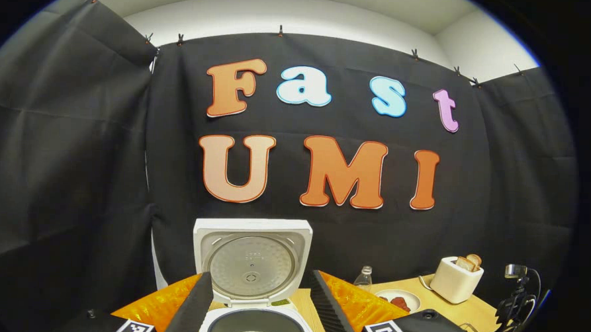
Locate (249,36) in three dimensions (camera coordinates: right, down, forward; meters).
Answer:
(-0.200, -0.785, 0.902)

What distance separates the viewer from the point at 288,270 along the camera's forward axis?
0.40 metres

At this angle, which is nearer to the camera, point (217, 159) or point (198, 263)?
point (198, 263)

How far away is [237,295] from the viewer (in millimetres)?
382

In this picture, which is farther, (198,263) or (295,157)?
(295,157)

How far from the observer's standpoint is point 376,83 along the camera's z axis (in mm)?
919

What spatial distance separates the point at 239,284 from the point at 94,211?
1.850ft

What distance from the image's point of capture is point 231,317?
0.34m

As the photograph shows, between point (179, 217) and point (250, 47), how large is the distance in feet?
3.32

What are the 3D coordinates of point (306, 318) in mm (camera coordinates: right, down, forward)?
(63, 550, 516)

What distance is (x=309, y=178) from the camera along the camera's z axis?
858 mm

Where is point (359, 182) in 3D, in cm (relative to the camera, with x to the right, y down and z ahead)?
(27.5, 7.5, 86.9)

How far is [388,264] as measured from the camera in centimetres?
85.3

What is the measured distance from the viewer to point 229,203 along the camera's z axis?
0.84m

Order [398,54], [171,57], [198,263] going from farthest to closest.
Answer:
[398,54] → [171,57] → [198,263]

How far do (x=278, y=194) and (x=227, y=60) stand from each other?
2.527 feet

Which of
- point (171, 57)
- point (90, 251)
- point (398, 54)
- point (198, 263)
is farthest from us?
point (398, 54)

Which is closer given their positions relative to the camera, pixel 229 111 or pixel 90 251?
pixel 90 251

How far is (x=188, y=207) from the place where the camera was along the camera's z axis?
0.86 metres

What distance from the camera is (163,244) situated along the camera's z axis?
0.80 m

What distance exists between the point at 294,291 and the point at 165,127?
91.8 cm

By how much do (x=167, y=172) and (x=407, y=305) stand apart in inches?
47.34

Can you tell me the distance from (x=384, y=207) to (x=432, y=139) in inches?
19.04
